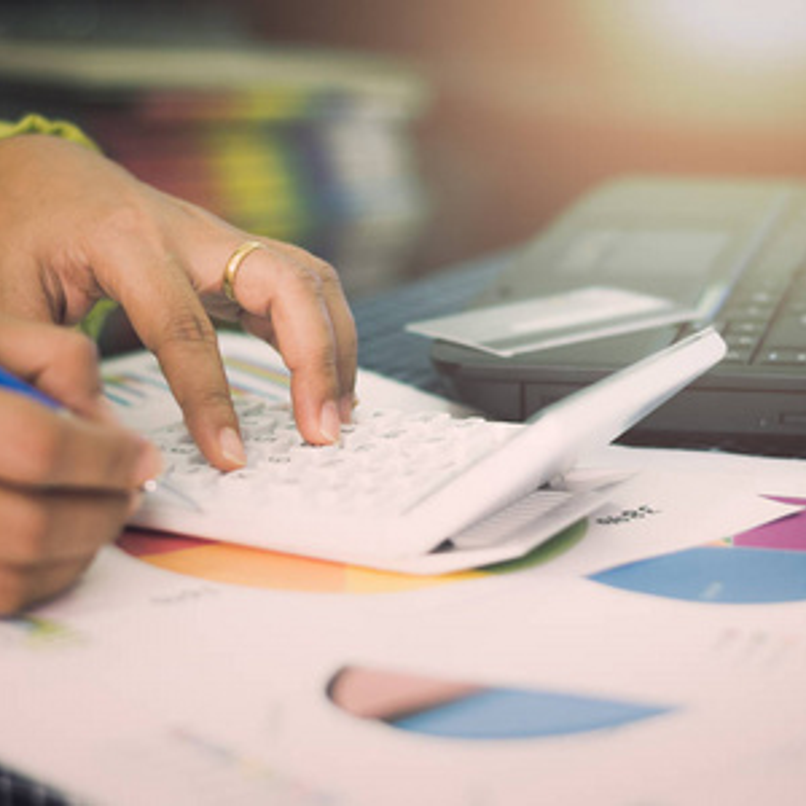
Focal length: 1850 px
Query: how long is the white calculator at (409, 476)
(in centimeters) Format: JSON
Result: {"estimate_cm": 17.0}
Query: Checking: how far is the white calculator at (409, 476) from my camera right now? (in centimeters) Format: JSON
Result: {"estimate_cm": 52.0}
